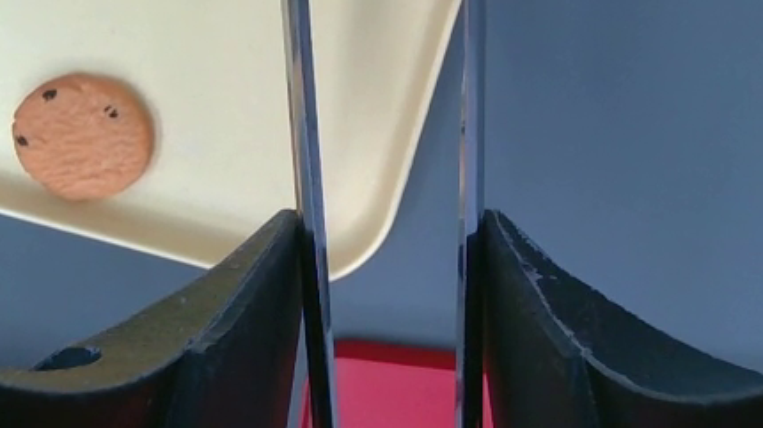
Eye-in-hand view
Would the robot find the brown speckled cookie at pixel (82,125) too wide for its fingers, which open to 3 cm?
(a) Yes (b) No
Answer: (a)
To be horizontally centred in the wrist-camera photo, does the brown speckled cookie need to move right or left?
(a) left (b) right
Answer: (b)
